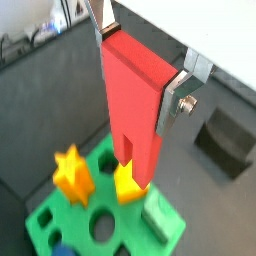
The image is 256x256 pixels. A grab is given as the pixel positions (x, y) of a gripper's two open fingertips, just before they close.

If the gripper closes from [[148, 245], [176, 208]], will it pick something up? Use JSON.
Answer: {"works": true}

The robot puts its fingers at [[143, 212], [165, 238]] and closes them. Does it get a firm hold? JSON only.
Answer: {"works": false, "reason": "too_narrow"}

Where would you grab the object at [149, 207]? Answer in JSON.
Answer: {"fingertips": [[147, 233], [164, 204]]}

